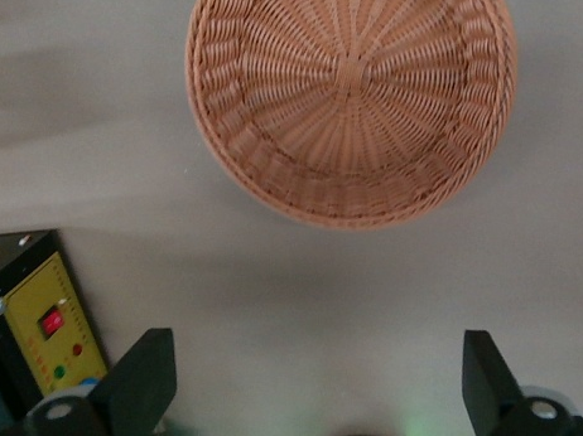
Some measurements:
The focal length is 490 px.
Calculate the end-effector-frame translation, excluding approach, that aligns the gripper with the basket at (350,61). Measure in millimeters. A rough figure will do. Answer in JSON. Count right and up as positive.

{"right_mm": 5, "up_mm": 114}

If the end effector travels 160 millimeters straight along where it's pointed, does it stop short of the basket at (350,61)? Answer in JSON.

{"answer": true}

